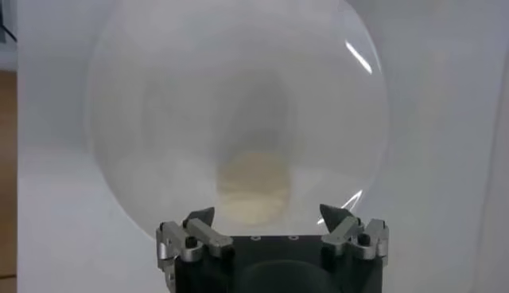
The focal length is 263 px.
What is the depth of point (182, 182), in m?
0.279
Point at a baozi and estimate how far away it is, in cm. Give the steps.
Pixel: (253, 189)
Opposite edges: (253, 151), (253, 225)
Size in pixels = 225 - 151 = 74 px
Real size ≈ 8.5 cm
Distance from the camera = focal length × real size / size in pixels = 263 × 8.5 / 74 = 30.2 cm
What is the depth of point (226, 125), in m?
0.284
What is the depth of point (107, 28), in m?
0.244
